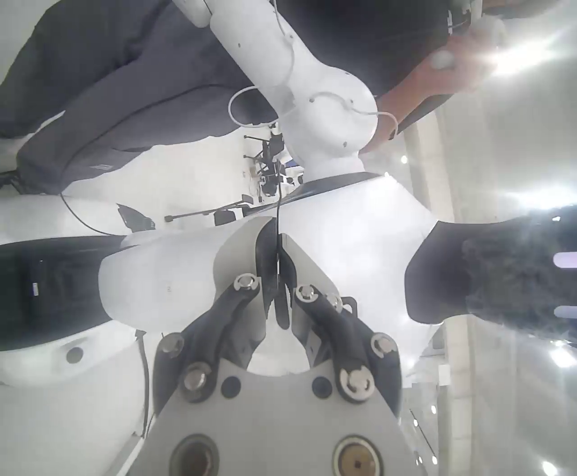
**Could you check if the spot at (188,206) is closer to the camera than 400 centimetres?**
yes

**Could you check if the spot at (414,136) is closer to the camera than 260 centimetres?**
no

**Could you check if the spot at (250,183) is closer to the camera than 190 centimetres?**
no

**Could you check if the spot at (364,92) is closer to the camera than 60 centimetres?**
yes

**Could you check if the spot at (433,318) is closer to the camera than 60 centimetres?**
yes

**Could you check if the spot at (192,287) is closer to the camera than 62 centimetres?**
yes

